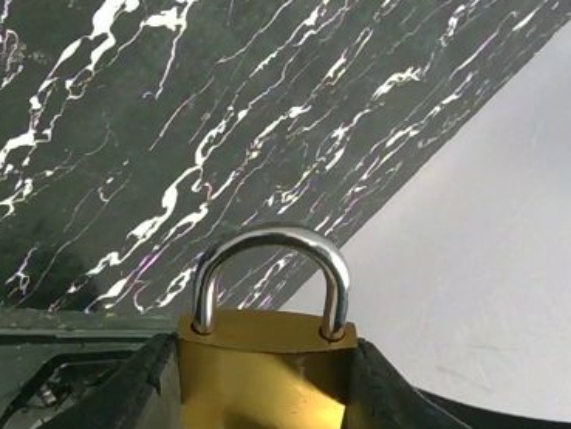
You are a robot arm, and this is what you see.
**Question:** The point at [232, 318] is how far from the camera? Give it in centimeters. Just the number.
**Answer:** 14.9

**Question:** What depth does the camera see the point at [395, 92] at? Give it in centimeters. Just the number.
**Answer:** 55.4

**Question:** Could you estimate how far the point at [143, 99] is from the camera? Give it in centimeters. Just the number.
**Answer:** 33.9

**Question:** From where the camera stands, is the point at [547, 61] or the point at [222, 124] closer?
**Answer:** point at [222, 124]

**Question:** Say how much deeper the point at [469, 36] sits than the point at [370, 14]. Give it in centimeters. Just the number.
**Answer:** 14.1

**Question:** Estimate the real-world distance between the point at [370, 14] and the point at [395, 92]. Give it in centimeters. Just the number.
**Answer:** 12.6

